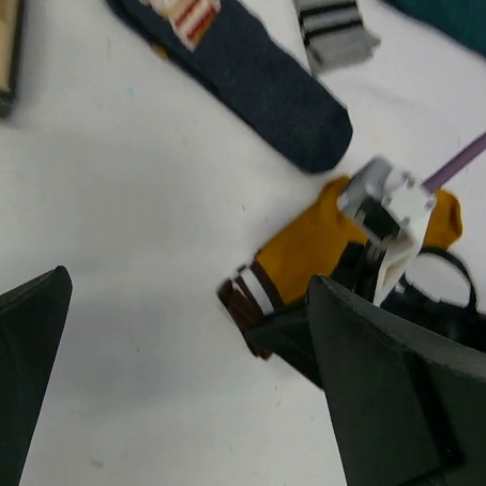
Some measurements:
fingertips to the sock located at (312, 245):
259 mm
